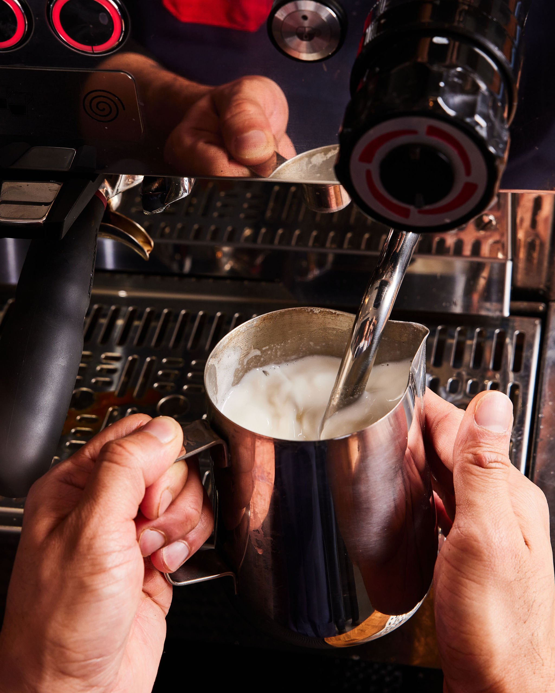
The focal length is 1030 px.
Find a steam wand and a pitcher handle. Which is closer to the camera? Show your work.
Steam wand: pixel (370, 322), depth ≈ 38.7 cm
Pitcher handle: pixel (205, 554), depth ≈ 43.8 cm
Comparison: 38.7 < 43.8
Closer to the camera: steam wand
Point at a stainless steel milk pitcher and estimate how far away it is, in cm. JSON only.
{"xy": [319, 496], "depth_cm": 36.8}
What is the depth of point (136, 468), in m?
0.385
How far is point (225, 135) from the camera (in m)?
0.390
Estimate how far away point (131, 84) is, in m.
0.379
